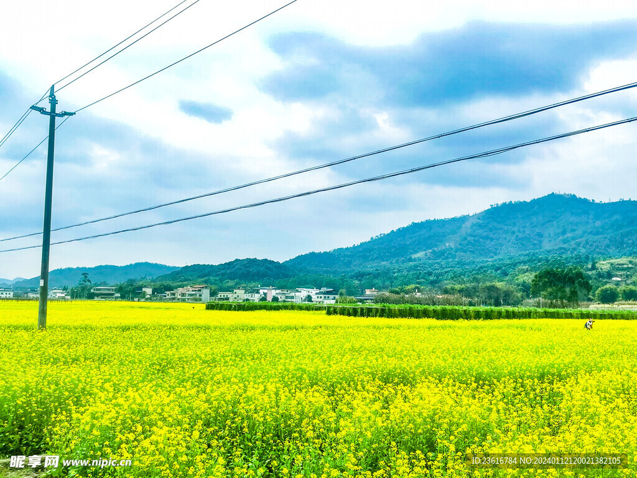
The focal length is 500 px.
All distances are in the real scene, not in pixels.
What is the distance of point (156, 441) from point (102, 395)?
2735mm

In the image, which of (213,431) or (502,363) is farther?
(502,363)

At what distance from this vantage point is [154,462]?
631 centimetres

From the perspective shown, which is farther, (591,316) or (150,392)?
(591,316)

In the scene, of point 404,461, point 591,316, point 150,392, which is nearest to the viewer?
point 404,461

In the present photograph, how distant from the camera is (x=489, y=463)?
6.51 m

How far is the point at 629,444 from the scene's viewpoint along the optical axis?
702 cm

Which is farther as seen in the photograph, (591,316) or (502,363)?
(591,316)

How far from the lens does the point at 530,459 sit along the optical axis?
21.1 feet

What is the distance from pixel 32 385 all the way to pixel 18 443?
123cm

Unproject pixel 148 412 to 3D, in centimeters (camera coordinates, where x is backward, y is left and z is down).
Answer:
(-841, 289, 294)

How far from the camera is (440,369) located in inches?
502

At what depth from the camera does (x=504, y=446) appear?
6855mm

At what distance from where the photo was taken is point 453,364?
13.3 m

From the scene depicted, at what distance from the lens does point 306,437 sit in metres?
7.71

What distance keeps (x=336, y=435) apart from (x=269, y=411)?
1.49 metres

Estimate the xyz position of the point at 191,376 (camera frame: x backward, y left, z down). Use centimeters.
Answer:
(-1162, 298, 323)

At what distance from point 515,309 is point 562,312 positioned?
4180mm

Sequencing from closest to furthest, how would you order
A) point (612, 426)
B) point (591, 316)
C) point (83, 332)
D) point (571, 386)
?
1. point (612, 426)
2. point (571, 386)
3. point (83, 332)
4. point (591, 316)

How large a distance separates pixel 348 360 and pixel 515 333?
1427 cm

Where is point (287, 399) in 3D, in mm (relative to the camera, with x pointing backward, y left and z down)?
(-8977, 570, 2915)

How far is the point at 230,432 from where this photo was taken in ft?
26.8

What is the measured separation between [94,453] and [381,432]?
165 inches
